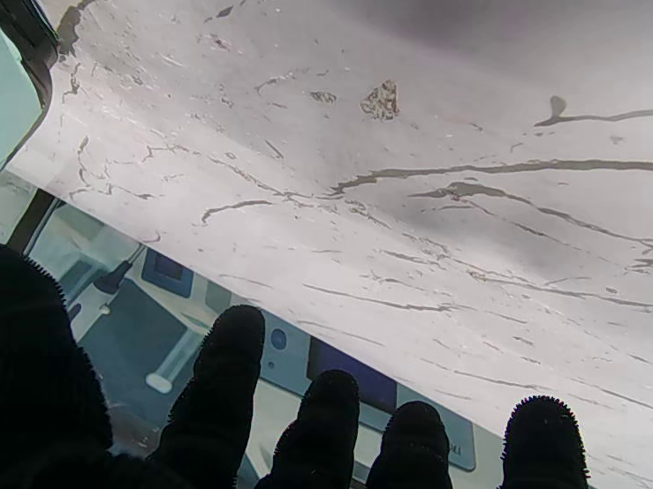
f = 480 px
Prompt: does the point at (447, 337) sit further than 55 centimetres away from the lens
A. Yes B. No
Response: B.

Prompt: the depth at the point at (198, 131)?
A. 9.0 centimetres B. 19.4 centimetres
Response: B.

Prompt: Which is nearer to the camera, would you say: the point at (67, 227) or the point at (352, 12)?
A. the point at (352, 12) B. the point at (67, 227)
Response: A.

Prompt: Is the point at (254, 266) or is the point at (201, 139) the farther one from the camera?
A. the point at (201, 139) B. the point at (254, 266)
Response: B.

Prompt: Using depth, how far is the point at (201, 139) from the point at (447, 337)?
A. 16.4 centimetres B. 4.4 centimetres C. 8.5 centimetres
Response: A.

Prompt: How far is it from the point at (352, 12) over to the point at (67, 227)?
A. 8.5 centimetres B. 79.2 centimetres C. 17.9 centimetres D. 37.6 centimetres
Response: B.

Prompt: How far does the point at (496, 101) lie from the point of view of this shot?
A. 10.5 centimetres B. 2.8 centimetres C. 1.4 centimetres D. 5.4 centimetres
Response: A.

